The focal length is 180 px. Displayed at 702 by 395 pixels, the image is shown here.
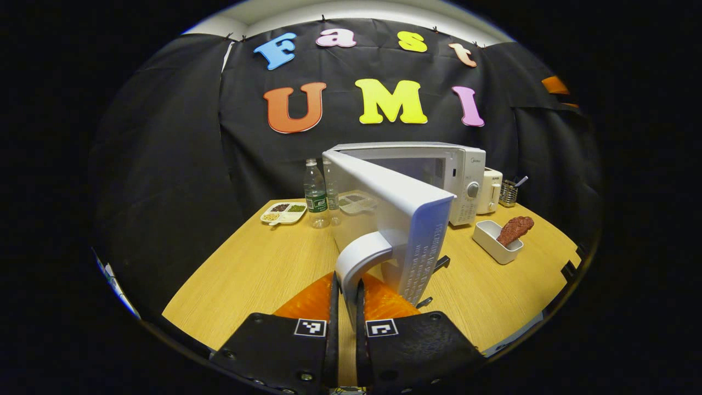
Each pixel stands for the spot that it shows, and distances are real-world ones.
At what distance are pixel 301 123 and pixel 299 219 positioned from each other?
501 mm

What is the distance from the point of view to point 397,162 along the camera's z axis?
0.45m

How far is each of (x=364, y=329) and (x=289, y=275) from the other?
298 mm

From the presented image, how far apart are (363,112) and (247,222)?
721 millimetres

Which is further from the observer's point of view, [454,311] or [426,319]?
[454,311]

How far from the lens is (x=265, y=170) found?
2.478 feet

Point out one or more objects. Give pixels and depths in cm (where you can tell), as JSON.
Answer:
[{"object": "water bottle", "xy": [315, 195]}, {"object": "wire utensil basket", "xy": [510, 192]}, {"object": "divided snack dish", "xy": [284, 213], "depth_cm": 57.4}, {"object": "white microwave", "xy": [433, 164], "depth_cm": 44.1}, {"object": "small white tray", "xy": [493, 241], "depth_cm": 28.4}]

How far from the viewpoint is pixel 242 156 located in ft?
2.38

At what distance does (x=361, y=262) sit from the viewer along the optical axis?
0.11 metres

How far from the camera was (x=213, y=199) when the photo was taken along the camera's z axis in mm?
645

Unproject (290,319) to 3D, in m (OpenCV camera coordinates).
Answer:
(-0.029, 0.068, 0.065)

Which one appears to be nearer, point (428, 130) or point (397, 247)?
point (397, 247)

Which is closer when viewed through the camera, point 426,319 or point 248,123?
point 426,319

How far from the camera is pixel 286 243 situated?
1.402 ft

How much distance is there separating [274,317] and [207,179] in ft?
2.75

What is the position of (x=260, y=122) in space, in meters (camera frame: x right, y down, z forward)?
(-0.422, -0.420, 0.677)

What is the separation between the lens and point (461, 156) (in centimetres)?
34.8

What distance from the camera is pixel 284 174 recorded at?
0.77m
